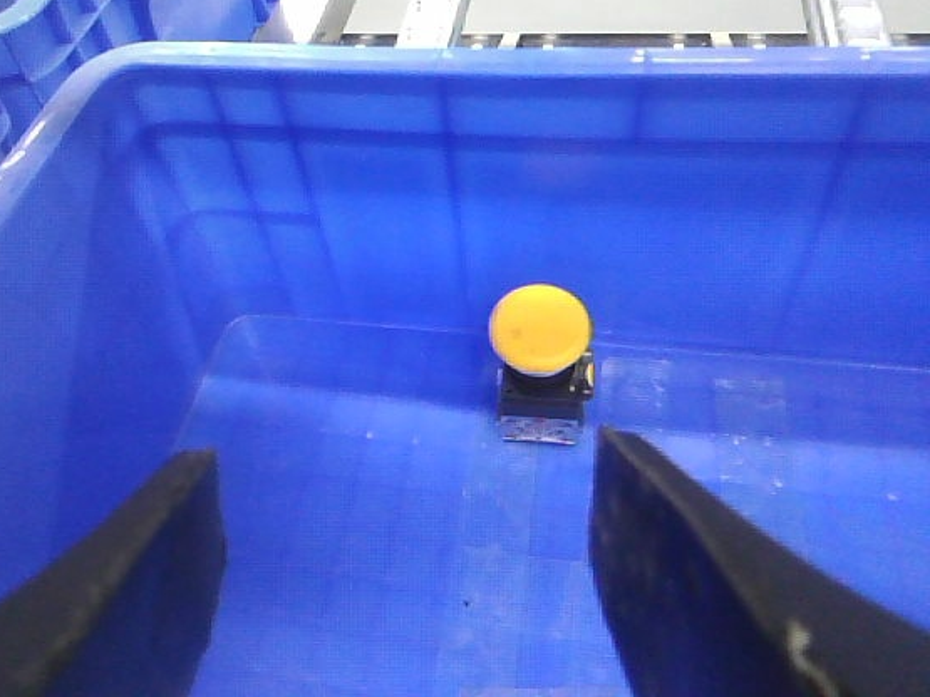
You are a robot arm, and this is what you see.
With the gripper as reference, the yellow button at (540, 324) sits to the right.
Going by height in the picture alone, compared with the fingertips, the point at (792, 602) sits lower.
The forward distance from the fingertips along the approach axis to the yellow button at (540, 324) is 18 centimetres.
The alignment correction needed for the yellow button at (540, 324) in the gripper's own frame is 5 centimetres to the right and 5 centimetres down.
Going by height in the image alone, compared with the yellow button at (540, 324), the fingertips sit lower.
